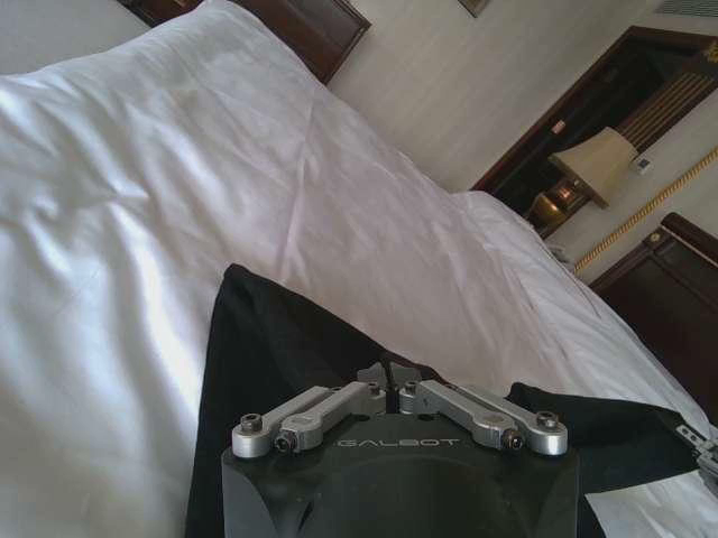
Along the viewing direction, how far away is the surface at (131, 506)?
About 0.21 metres.
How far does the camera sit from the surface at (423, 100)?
About 3.44 metres.
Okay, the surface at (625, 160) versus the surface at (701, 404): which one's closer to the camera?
The surface at (701, 404).
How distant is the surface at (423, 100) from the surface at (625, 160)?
About 1.61 metres.
